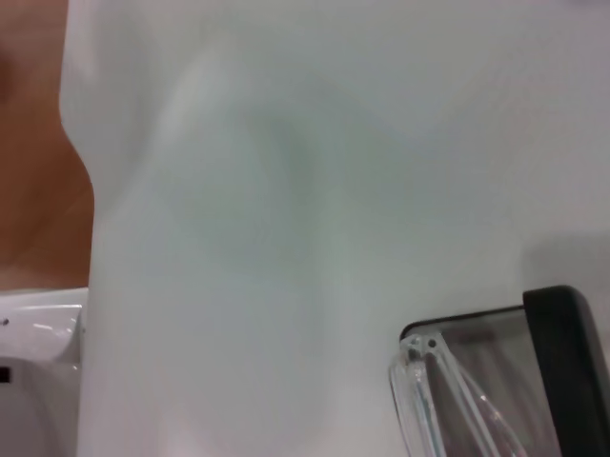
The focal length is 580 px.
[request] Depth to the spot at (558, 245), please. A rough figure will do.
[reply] 27 cm
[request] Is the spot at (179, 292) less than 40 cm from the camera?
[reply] yes
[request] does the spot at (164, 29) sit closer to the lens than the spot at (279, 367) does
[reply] no
